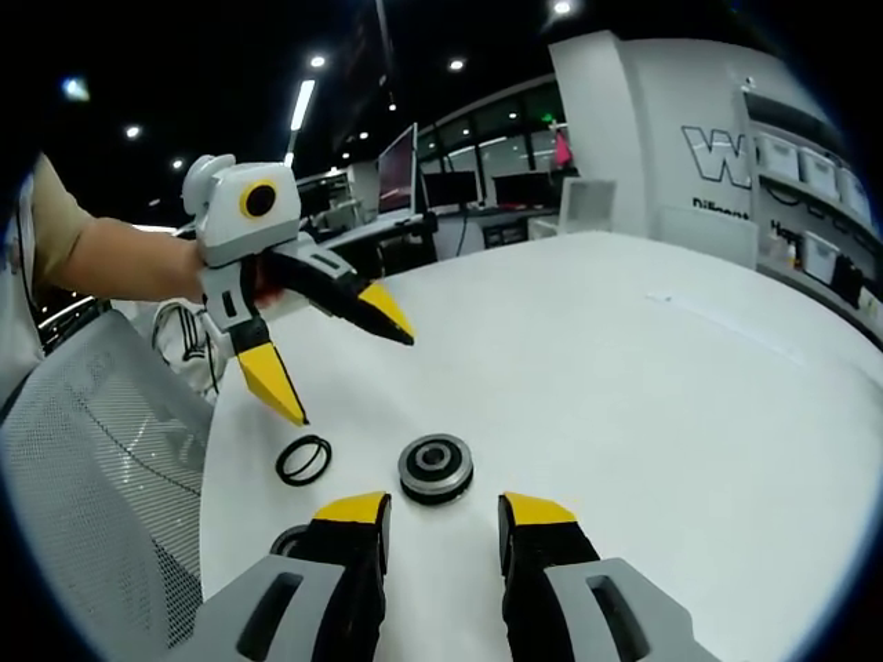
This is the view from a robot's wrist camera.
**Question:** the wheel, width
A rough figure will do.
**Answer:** My estimate is 4 cm.

